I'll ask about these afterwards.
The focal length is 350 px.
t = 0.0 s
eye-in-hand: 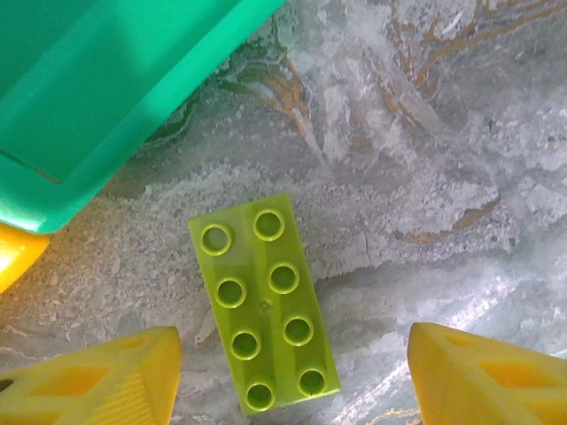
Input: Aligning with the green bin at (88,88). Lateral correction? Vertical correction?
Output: left by 4.8 cm, up by 6.3 cm
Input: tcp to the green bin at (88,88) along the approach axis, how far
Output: ~1.6 cm
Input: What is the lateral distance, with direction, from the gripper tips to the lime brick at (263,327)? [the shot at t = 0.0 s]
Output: left by 0.9 cm
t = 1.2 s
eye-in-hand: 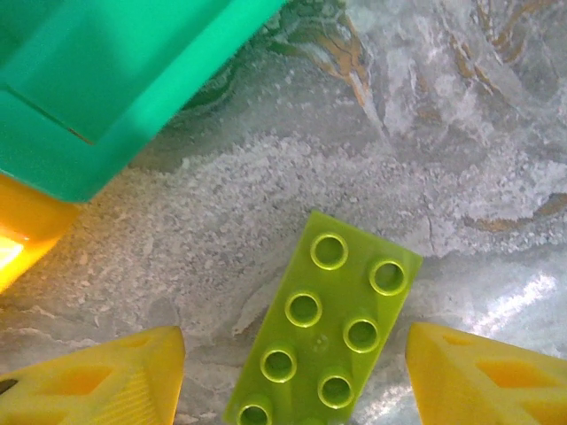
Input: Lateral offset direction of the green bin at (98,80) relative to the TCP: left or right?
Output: left
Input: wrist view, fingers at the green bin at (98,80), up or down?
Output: up
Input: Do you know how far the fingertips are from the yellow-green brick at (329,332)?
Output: ~1.1 cm
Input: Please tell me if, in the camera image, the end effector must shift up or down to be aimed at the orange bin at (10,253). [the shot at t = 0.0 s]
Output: up
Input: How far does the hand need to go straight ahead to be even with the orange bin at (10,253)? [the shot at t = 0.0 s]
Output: ~0.6 cm
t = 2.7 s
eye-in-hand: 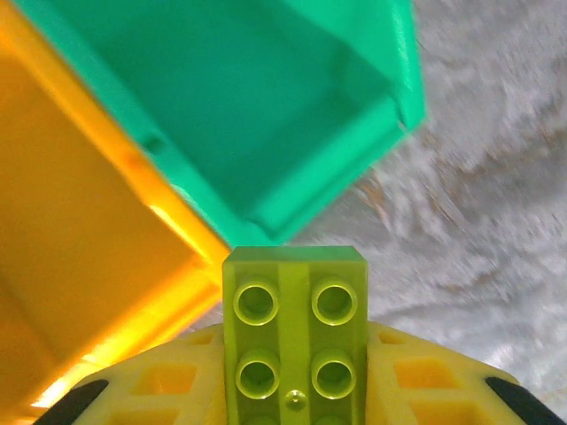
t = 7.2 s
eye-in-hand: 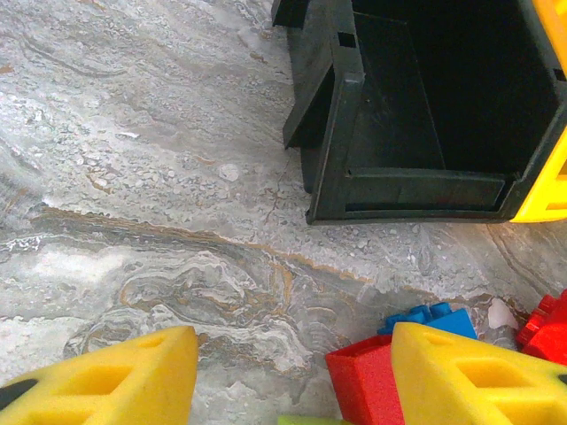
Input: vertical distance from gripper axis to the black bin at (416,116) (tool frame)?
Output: up by 2.9 cm
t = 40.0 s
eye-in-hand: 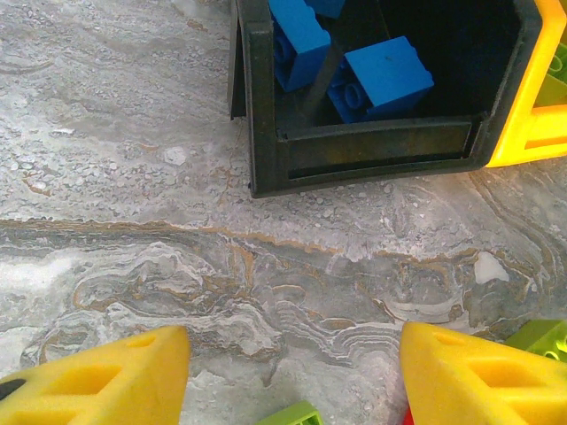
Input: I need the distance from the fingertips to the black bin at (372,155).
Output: ~9.4 cm
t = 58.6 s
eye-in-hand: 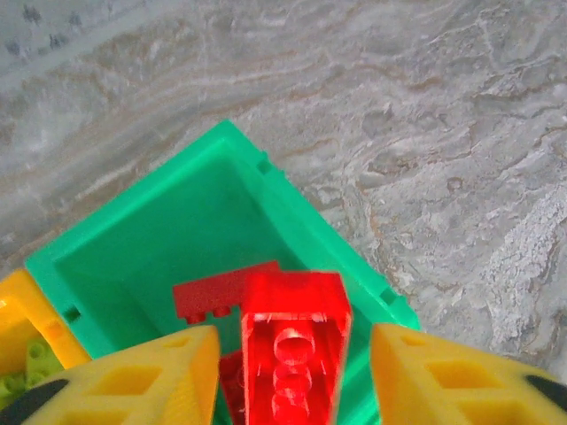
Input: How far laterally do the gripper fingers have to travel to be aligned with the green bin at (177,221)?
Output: left by 7.1 cm
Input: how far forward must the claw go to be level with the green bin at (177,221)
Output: ~12.2 cm
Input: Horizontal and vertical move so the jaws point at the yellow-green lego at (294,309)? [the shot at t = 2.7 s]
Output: right by 0.0 cm, up by 2.1 cm
